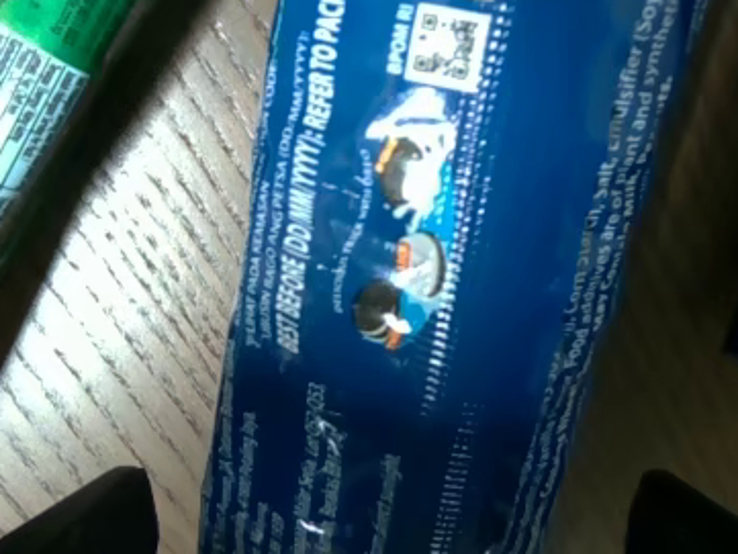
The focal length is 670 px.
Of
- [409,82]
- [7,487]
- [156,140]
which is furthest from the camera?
[7,487]

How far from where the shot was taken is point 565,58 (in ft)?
0.206

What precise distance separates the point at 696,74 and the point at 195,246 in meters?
0.078

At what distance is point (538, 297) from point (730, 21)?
0.053 m

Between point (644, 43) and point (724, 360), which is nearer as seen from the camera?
point (644, 43)

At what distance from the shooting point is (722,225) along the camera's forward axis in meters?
0.099

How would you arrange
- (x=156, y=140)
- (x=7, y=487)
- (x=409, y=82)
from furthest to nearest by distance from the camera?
(x=7, y=487)
(x=156, y=140)
(x=409, y=82)

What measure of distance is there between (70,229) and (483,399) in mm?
70

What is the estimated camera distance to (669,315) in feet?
0.343

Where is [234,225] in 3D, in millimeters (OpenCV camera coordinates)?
(-21, -8, 102)

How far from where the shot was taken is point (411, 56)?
0.204ft

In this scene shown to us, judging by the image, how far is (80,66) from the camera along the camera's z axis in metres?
0.081

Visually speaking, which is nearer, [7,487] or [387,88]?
[387,88]

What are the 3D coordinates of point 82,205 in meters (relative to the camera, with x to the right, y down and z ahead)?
(-0.044, -0.011, 0.103)

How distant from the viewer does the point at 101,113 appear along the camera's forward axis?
0.098 m

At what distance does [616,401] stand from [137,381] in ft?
0.263

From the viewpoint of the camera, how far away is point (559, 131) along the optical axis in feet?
0.213

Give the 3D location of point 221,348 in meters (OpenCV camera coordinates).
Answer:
(-0.024, 0.012, 0.109)

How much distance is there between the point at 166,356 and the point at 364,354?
0.167 ft

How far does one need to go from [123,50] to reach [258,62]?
0.059 ft

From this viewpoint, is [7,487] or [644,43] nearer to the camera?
[644,43]

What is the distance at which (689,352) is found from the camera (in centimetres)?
10.7

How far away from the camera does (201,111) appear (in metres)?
0.097
